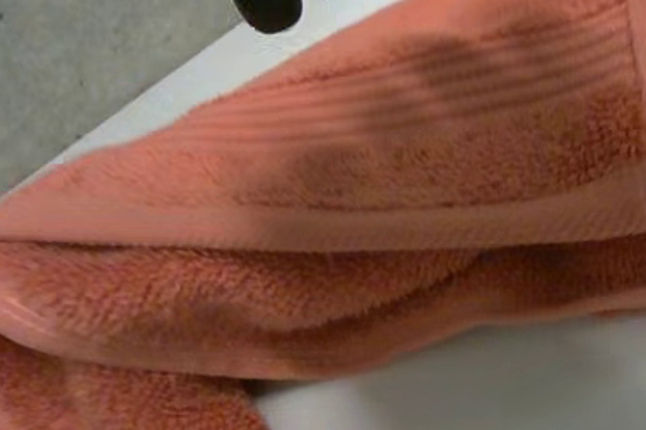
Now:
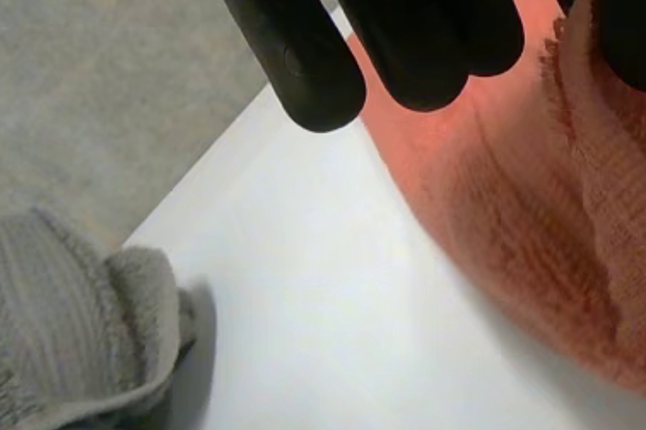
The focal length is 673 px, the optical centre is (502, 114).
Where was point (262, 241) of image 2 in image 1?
out of view
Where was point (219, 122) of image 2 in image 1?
out of view
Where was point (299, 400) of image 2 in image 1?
out of view
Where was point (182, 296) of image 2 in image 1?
out of view
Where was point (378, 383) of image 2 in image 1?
out of view
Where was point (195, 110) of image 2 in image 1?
out of view
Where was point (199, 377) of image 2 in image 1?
out of view
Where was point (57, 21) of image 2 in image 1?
out of view
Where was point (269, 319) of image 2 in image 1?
out of view
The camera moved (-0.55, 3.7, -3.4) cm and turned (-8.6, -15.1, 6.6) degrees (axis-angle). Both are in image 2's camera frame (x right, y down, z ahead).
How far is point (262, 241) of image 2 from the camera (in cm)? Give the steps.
Same point in image 1: out of view, so can't triangulate
Estimated depth ≈ 33.5 cm
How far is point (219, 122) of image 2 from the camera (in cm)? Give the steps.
Same point in image 1: out of view, so can't triangulate
Estimated depth ≈ 59.8 cm
